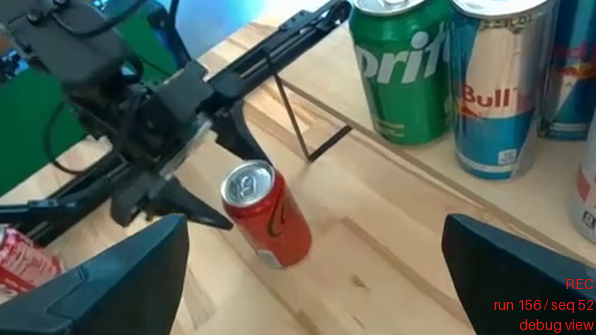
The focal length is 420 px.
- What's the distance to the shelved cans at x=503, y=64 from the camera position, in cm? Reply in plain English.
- The z-distance from the camera to the shelved cans at x=503, y=64 is 22.3 centimetres.
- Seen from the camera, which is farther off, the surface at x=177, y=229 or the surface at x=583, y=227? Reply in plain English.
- In terms of distance to the camera, between the surface at x=177, y=229 and the surface at x=583, y=227 the larger belongs to the surface at x=583, y=227.
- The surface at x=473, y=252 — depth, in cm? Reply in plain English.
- The surface at x=473, y=252 sits 9.4 centimetres from the camera.
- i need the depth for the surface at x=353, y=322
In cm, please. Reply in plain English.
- In camera coordinates, the surface at x=353, y=322 has a depth of 41.1 centimetres.
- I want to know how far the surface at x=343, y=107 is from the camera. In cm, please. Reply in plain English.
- The camera sees the surface at x=343, y=107 at a depth of 39.3 centimetres.
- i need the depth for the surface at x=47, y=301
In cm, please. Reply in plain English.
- The surface at x=47, y=301 lies at roughly 6.2 centimetres from the camera.
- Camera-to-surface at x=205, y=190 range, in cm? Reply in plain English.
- From the viewpoint of this photo, the surface at x=205, y=190 is 58.5 centimetres away.
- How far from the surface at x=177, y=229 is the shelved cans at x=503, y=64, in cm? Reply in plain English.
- The actual distance between the shelved cans at x=503, y=64 and the surface at x=177, y=229 is close to 19.7 centimetres.
